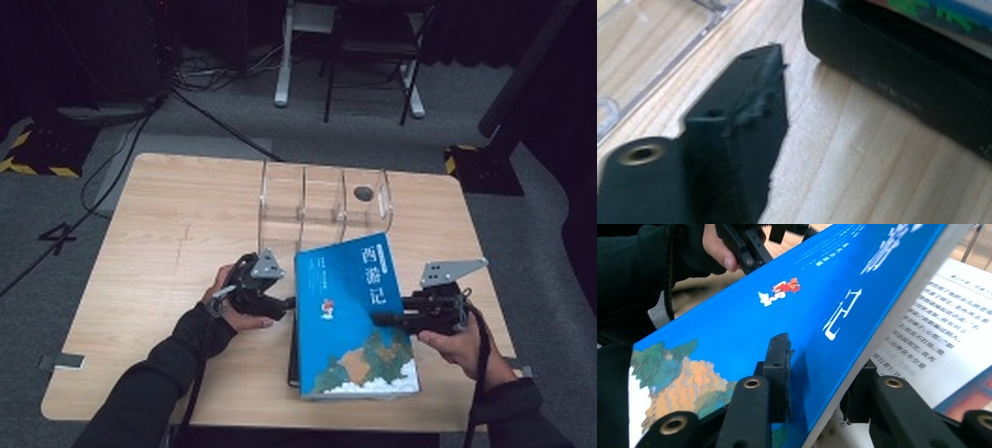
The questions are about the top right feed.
> Along the viewing direction, how far away is pixel (981, 172)? Answer in a sentence.
In camera coordinates, pixel (981, 172) has a depth of 0.137m.
> Is the camera closer to the black book at (918, 73) than to pixel (677, 78)? Yes or no?
Yes.
> Does pixel (673, 12) fall at a range of less than 0.4m from the camera? Yes or no?
Yes.
> Of pixel (940, 198) and pixel (799, 90), which has the smaller depth? Answer in a sentence.
Of pixel (940, 198) and pixel (799, 90), the lower depth value goes to pixel (940, 198).
> Checking: how far is pixel (742, 8) from my camera right now? Answer in a sentence.
Along the camera's viewing axis, pixel (742, 8) is 0.191m out.
> How far is pixel (689, 103) from me, looking through this camera? Answer in a sentence.
Pixel (689, 103) appears at a camera distance of 0.171m.
> Now find how far the black book at (918, 73) is from pixel (940, 198). Answer in a sentence.
The black book at (918, 73) lies at a distance from pixel (940, 198) of about 0.045m.
